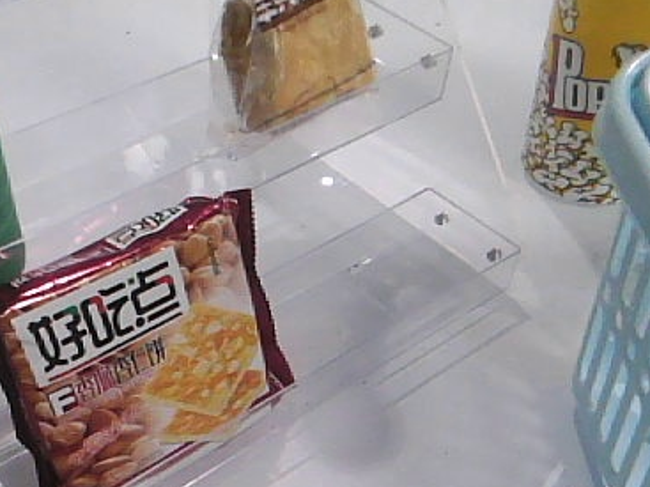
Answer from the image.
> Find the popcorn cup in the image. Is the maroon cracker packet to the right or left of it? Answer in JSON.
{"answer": "left"}
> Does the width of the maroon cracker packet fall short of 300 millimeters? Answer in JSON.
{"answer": true}
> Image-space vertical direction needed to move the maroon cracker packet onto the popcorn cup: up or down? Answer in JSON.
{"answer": "up"}
